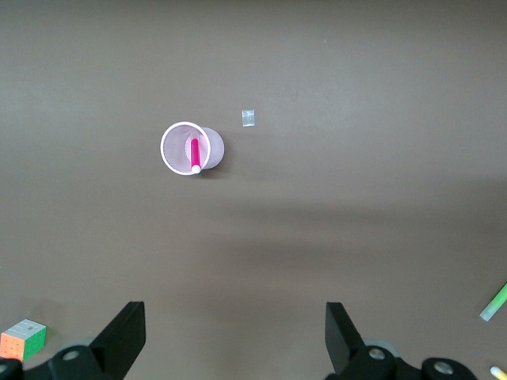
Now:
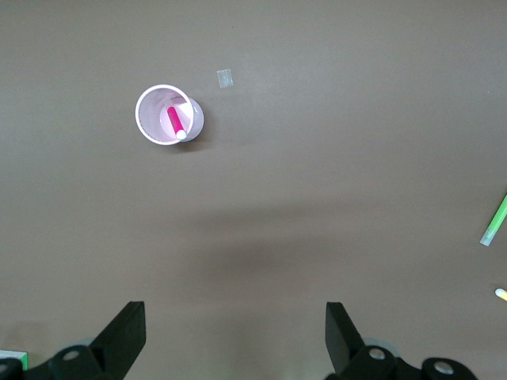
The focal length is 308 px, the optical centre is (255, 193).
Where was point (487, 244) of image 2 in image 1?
[487, 319]
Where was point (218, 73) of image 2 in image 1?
[242, 112]
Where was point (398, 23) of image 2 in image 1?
[422, 87]
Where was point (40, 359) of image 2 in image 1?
[55, 336]
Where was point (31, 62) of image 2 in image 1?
[86, 82]
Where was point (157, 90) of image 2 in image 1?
[182, 126]
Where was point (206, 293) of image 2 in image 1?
[203, 308]
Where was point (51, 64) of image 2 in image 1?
[102, 86]
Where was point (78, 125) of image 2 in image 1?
[115, 140]
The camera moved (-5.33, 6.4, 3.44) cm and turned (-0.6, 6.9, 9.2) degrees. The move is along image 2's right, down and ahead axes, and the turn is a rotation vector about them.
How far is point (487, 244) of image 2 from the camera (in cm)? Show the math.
In image 1: (487, 319)
Lens distortion: small
With the camera's turn undone = (487, 319) rotated by (0.6, -6.9, -9.2) degrees = (448, 273)
Disparity in x = 448 - 487 = -39 px
Pixels from centre = 448 - 255 = 193 px
Depth = (focal length · move right - pixels from centre · move ahead) / disparity = (308 · (-5.33) - 193 · 3.44) / (-39) = (-1641.64 - 663.92) / (-39) = -2305.56 / (-39) = 59.1 cm
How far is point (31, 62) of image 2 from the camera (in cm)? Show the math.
In image 1: (86, 82)
Lens distortion: small
With the camera's turn undone = (86, 82) rotated by (0.6, -6.9, -9.2) degrees = (16, 103)
Disparity in y = 103 - 62 = 41 px
Pixels from centre = 103 - 193 = -90 px
Depth = (focal length · move down - pixels from centre · move ahead) / disparity = (308 · 6.4 - (-90) · 3.44) / 41 = (1971.2 - (-309.6)) / 41 = 2280.8 / 41 = 55.6 cm
